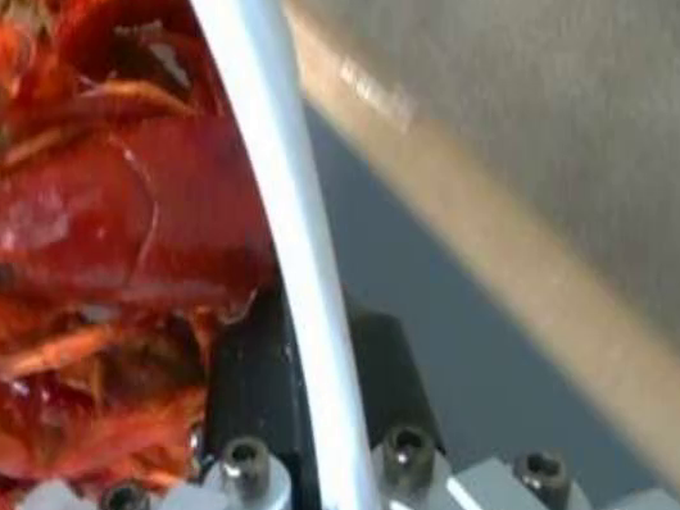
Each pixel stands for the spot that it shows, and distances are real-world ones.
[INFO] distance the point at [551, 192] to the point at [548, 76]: 0.123 m.
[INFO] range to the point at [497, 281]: 0.255 m.
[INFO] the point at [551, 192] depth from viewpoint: 0.947 m.
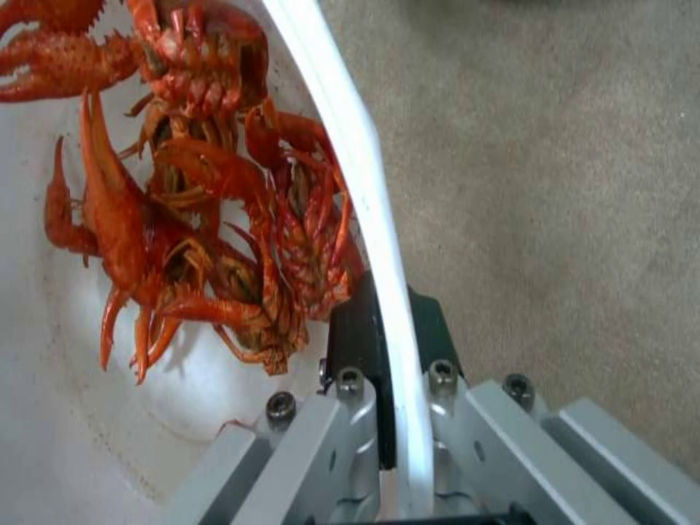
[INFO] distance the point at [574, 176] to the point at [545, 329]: 0.209 m.
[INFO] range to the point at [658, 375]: 0.600 m.
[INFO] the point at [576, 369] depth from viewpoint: 0.641 m.
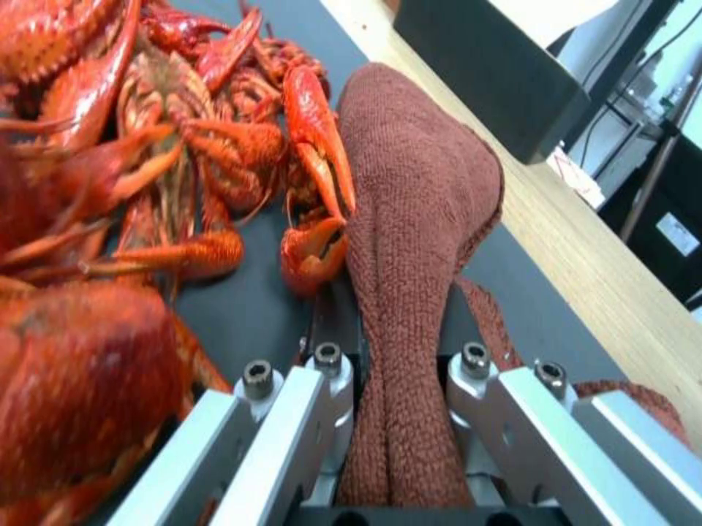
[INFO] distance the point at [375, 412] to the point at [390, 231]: 0.043 m.
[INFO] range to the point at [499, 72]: 0.412 m.
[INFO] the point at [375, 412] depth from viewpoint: 0.089 m.
